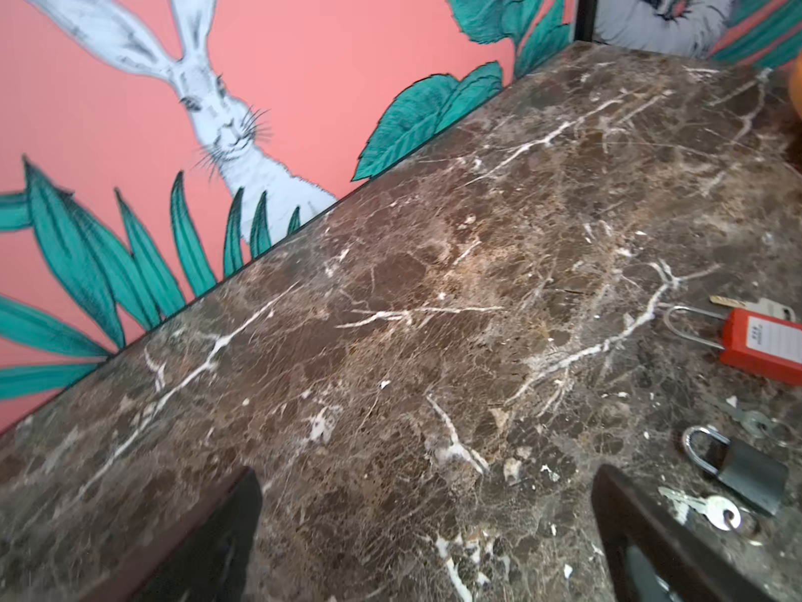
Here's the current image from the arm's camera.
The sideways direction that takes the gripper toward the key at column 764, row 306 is right.
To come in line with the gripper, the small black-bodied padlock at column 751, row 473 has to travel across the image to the left.
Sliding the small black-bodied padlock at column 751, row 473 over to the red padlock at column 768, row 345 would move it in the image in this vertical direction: up.
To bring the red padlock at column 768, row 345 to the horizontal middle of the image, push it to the left.
